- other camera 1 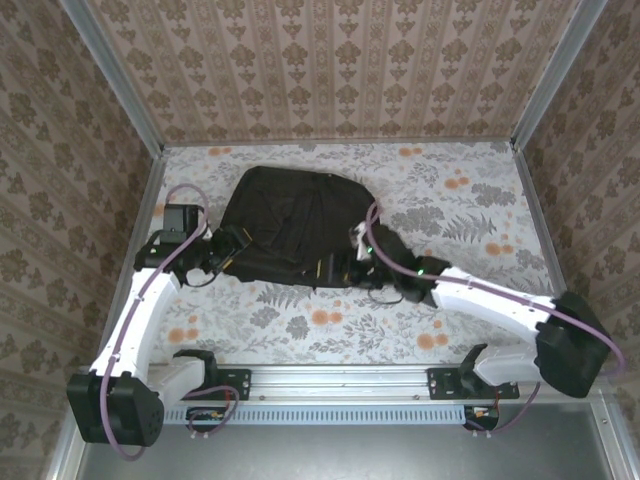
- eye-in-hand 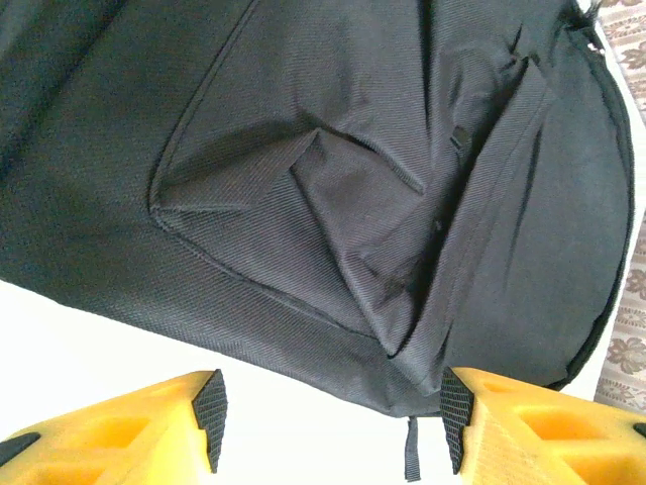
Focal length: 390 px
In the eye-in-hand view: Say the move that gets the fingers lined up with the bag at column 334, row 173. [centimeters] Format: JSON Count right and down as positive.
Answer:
{"right_cm": 0.1, "down_cm": -2.9}
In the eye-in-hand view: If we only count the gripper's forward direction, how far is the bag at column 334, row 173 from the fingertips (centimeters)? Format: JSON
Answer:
{"estimate_cm": 8.0}
